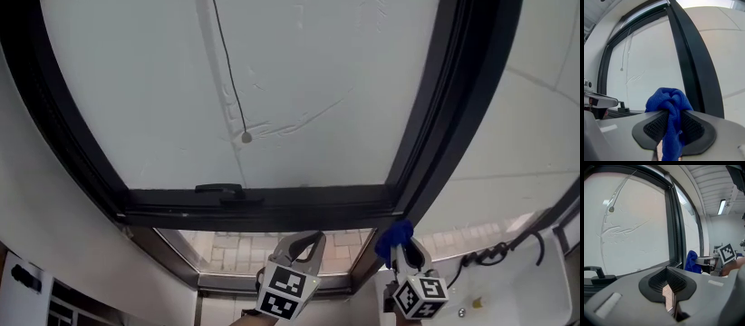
Depth of the cloth at pixel column 668, row 103 from the viewer? Answer: 9.9 cm.
distance from camera to the point at column 659, row 46? Answer: 36.6 cm.
What's the depth to the point at column 645, row 83? Answer: 36.0 cm.
Of the point at column 643, row 59 and the point at column 667, row 123, which is a longer way from the camera? Answer: The point at column 643, row 59.
how far apart the point at column 689, row 44 and the cloth at pixel column 668, row 103 Answer: 21.2 cm.
How distant is the point at column 659, row 46 from the point at column 667, row 123? Answer: 39.9 cm.
Please report the distance between the lens and the point at column 656, row 77. Answer: 33.8 cm.
What is the depth value of the point at column 689, row 44? Answer: 19.3 cm.
